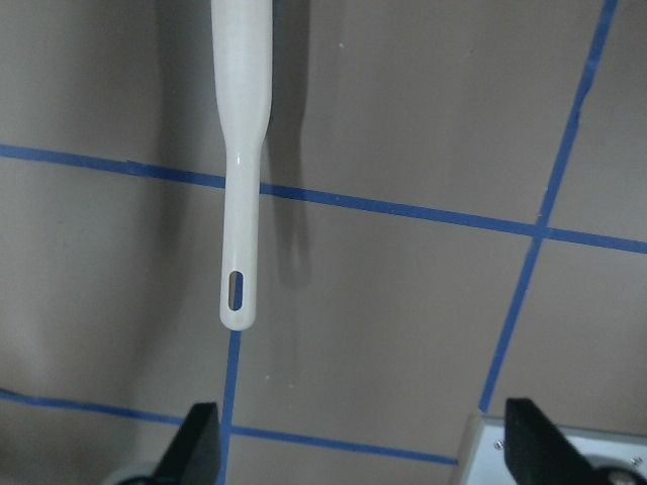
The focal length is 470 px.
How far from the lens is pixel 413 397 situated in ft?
1.46

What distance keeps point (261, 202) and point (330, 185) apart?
0.192ft

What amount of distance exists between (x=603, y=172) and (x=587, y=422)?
0.25 meters

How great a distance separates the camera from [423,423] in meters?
0.46

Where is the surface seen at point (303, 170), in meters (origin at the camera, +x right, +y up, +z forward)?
(-0.021, 0.056, 0.376)

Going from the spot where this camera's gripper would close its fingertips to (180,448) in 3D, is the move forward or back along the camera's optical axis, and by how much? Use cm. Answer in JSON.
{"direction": "back", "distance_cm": 4.3}

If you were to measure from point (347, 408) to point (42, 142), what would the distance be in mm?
353

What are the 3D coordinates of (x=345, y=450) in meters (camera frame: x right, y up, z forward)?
(0.016, -0.211, 0.467)

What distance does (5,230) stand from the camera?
39.6 centimetres

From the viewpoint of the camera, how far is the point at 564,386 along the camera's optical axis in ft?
1.44

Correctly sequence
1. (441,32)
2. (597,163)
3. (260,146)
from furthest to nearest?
1. (597,163)
2. (441,32)
3. (260,146)

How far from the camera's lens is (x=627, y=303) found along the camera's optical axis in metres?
0.41

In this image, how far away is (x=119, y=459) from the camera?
0.47 metres

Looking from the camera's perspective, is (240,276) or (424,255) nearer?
(240,276)

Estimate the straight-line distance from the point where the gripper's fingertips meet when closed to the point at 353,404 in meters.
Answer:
0.31

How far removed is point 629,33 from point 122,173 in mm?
402

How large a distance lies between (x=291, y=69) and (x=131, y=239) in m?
0.20

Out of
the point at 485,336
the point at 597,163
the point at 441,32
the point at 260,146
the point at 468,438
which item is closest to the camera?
the point at 260,146

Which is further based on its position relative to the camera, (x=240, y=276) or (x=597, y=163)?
(x=597, y=163)

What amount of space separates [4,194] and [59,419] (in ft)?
0.75

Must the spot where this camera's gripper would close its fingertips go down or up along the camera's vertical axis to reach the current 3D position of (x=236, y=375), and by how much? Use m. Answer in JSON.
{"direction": "down", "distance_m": 0.068}

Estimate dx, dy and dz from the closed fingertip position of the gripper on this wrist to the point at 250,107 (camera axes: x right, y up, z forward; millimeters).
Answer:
(-63, 146, 145)

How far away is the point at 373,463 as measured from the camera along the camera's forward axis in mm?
472

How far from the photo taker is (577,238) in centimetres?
39.2

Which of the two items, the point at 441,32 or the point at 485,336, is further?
the point at 485,336

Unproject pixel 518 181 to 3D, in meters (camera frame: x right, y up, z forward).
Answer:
(0.152, 0.047, 0.377)

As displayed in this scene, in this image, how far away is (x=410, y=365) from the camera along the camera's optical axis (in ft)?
1.42
